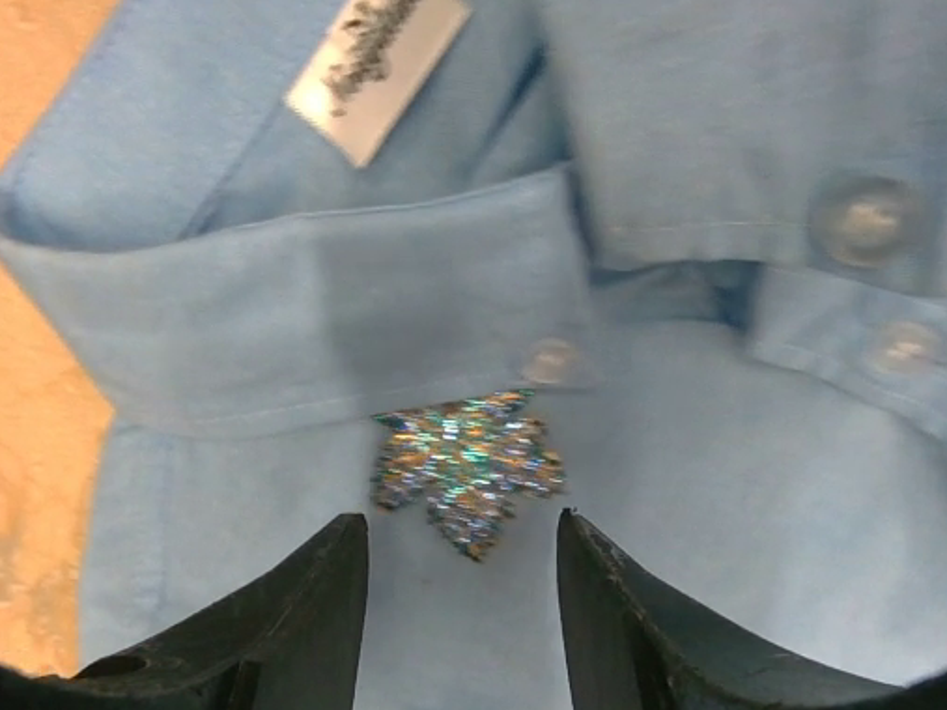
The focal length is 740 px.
Can you tell me which way the gripper should slide sideways to avoid the light-blue garment at <598, 182>?
[1] left
[2] right
Answer:
1
If the gripper picked up the light-blue garment at <598, 182>, would it bring it closer to the camera or farther from the camera to place it at the brooch?
[1] closer
[2] farther
Answer:
2
Is the brooch sitting within 2.8 centimeters of the gripper's centerline?
[1] Yes
[2] No
Answer:
1
